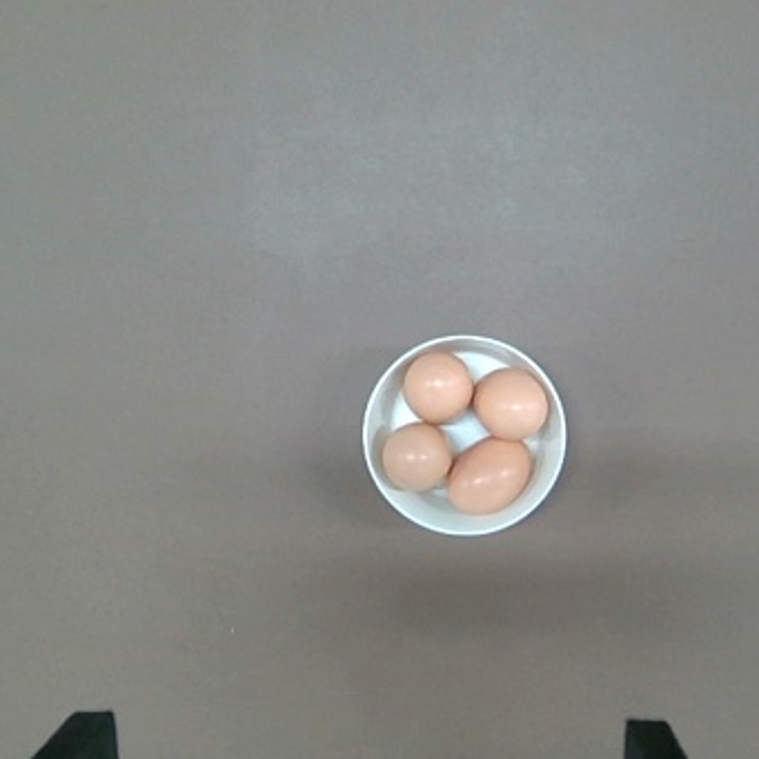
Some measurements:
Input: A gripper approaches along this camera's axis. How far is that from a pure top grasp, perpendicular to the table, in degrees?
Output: 9
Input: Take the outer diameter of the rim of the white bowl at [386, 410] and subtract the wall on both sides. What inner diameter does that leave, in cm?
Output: 11.0
